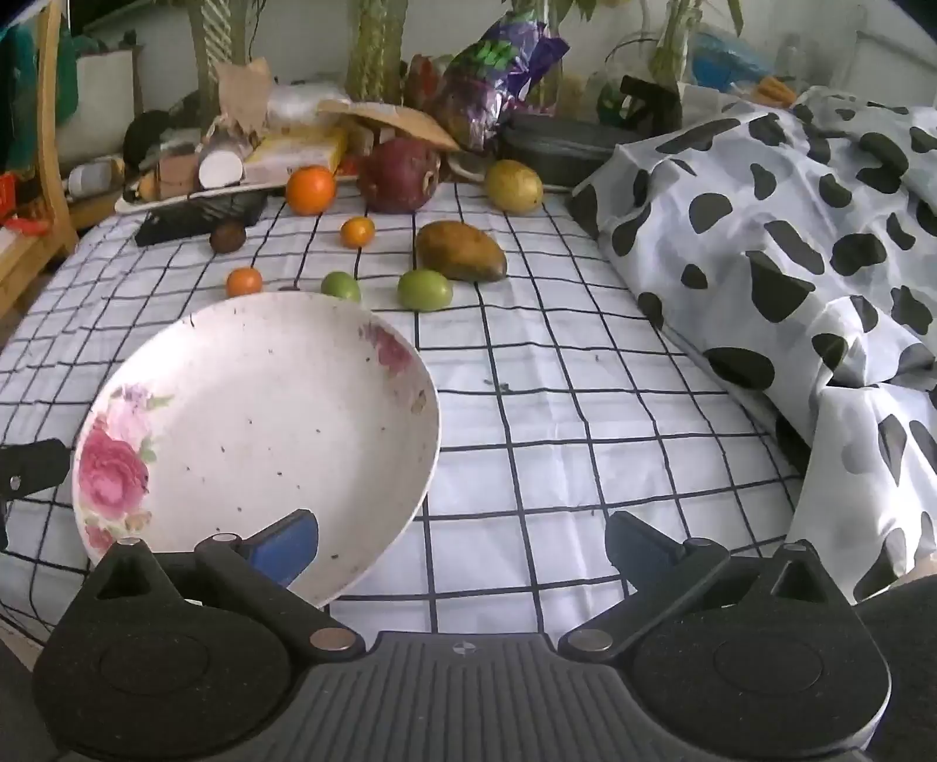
Exceeds 50 mm in width: the green fruit at column 421, row 289?
No
Need the closer of the floral plate at column 264, row 405 and the small orange fruit at column 242, row 281 to the camera.
The floral plate
